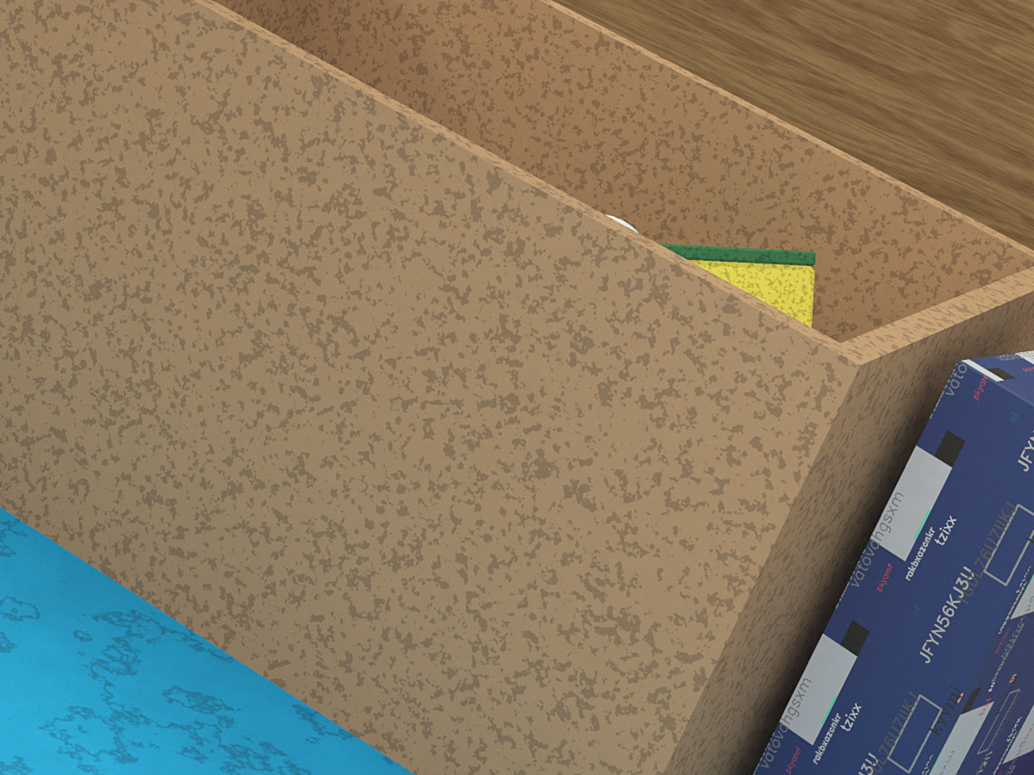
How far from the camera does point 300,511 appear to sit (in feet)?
3.242

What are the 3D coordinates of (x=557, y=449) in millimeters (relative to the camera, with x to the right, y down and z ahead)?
(14, 22, 939)

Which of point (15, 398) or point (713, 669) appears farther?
point (15, 398)

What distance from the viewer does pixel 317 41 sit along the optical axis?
128.4 cm

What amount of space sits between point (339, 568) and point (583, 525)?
0.335 ft

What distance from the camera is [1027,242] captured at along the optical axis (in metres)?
4.460

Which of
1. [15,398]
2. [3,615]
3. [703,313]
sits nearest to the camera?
[703,313]

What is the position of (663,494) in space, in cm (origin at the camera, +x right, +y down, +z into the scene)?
(5.1, 3.7, 92.4)

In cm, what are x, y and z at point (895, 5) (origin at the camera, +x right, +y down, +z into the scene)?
(62.9, -63.4, 440.2)

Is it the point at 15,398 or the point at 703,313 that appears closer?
the point at 703,313

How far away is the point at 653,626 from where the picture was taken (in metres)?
0.932

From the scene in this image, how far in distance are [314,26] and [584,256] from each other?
40.2cm

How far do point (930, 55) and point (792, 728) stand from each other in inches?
138.32

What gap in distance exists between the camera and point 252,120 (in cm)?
97.3

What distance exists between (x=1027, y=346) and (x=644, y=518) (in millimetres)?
284

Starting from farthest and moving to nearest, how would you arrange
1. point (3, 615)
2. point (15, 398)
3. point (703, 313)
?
point (15, 398) → point (3, 615) → point (703, 313)

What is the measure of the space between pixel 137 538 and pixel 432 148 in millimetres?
200

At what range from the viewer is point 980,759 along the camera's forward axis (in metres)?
1.038

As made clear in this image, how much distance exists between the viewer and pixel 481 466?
95.3 centimetres

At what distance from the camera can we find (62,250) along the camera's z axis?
3.338 feet

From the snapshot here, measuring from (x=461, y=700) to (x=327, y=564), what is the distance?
72 mm

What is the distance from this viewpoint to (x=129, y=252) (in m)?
1.004
